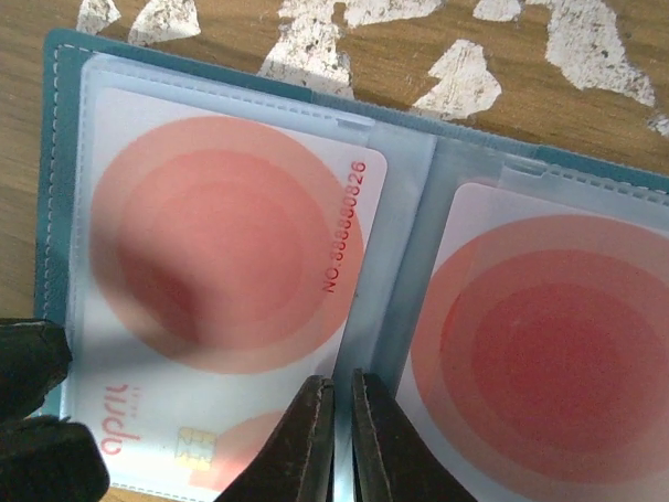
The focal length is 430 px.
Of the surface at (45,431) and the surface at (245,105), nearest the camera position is the surface at (45,431).
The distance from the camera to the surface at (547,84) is 3.1 inches.
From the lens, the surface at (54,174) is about 3.9 inches away.
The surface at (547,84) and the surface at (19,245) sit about 5.1 inches from each other.
